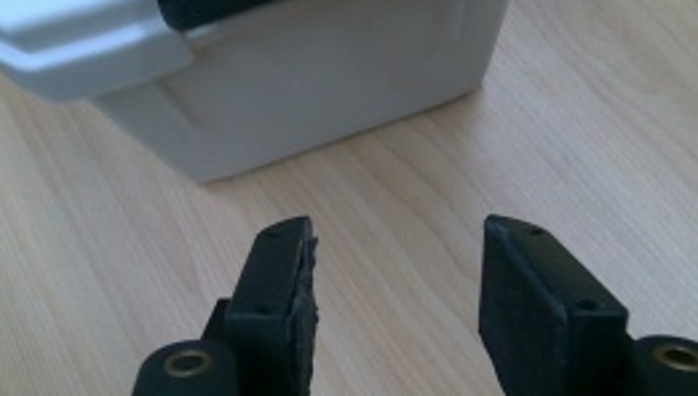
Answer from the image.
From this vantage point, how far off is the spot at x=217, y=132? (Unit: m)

0.232 m

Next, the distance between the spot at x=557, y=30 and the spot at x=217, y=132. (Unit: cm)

17.6 cm

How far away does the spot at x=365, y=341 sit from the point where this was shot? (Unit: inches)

10.0 in

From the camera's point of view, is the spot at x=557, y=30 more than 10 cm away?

Yep

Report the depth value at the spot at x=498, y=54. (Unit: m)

0.290 m

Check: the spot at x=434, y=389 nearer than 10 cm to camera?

Nope

